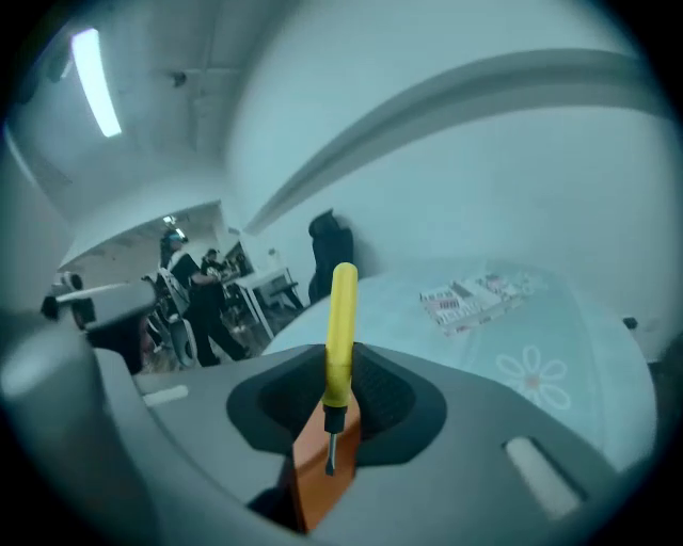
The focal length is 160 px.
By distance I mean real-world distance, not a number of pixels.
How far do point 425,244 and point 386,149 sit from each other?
21.06 inches

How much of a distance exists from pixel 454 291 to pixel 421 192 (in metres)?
0.527

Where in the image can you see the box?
[319, 481]

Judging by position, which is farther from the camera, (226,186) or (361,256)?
(226,186)

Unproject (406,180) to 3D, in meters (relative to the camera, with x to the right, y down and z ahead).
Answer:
(0.317, -0.445, 0.715)

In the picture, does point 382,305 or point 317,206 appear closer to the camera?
point 382,305

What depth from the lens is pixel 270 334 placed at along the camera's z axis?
183.3cm

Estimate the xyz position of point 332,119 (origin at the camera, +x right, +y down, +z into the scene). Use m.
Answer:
(-0.052, -0.775, 0.653)

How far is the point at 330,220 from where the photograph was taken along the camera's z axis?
3.338 feet

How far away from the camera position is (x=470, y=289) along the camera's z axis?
14.94 inches

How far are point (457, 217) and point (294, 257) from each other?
1.600 meters

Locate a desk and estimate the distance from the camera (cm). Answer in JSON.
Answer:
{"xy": [263, 278], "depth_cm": 180.3}

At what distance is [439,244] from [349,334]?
31.65 inches

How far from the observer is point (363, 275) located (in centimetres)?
117.2

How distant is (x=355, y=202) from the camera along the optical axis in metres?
0.968

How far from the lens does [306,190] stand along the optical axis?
1224 mm

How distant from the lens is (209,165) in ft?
6.586

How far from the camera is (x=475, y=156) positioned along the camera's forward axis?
1.523 feet

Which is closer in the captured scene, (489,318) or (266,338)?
(489,318)

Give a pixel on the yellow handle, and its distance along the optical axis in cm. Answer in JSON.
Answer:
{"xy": [342, 320], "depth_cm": 10.8}
